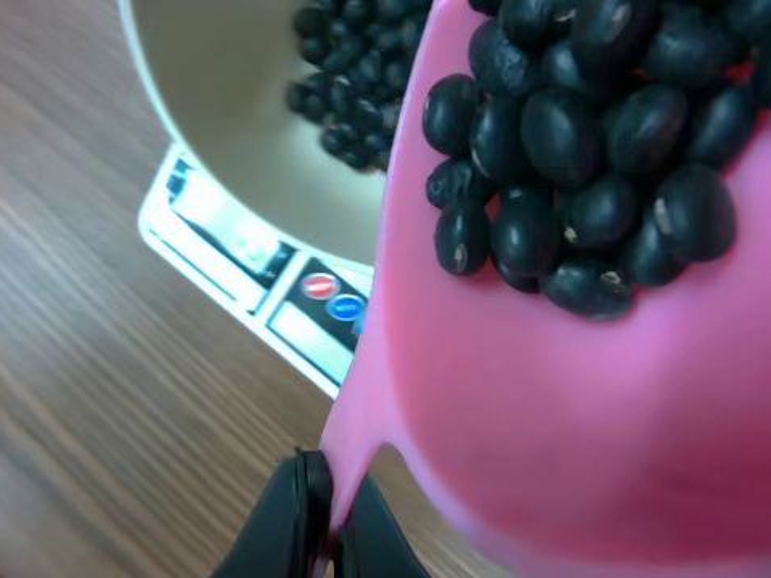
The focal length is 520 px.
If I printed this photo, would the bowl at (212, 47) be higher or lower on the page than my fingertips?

higher

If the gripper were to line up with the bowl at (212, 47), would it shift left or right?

left

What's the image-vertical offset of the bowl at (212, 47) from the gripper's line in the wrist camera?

up: 7 centimetres

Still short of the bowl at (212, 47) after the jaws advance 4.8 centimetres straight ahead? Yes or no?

yes

